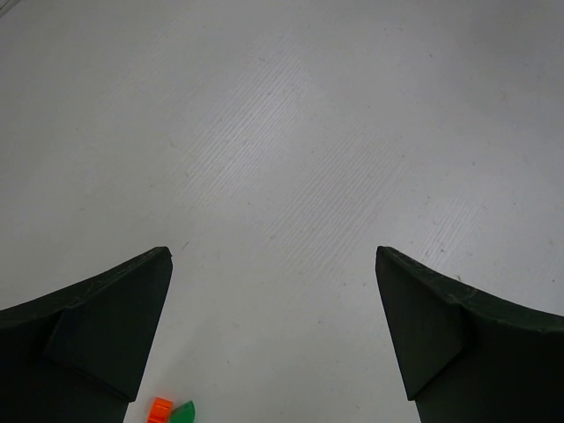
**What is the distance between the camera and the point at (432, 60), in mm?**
388mm

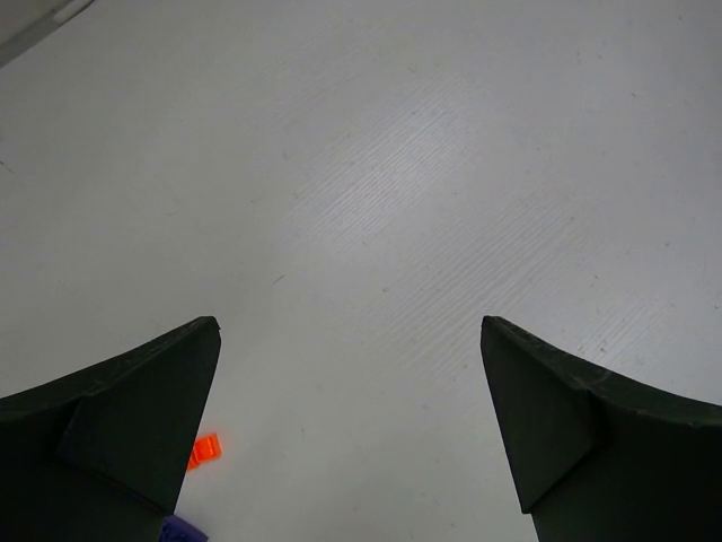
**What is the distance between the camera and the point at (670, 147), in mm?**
372mm

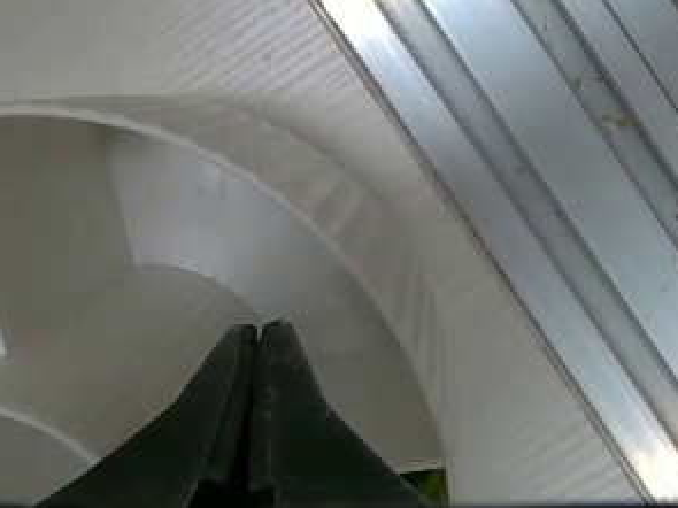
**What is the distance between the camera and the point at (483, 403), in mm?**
250mm

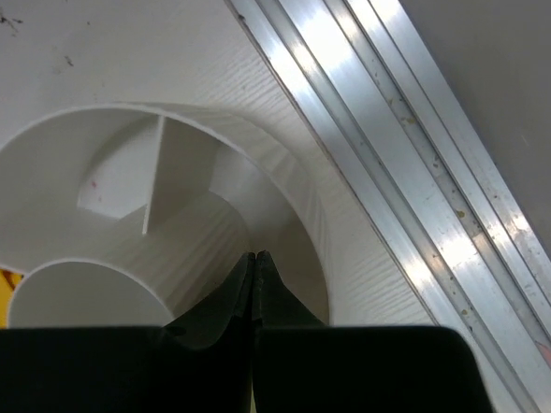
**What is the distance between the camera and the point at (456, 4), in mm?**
195mm

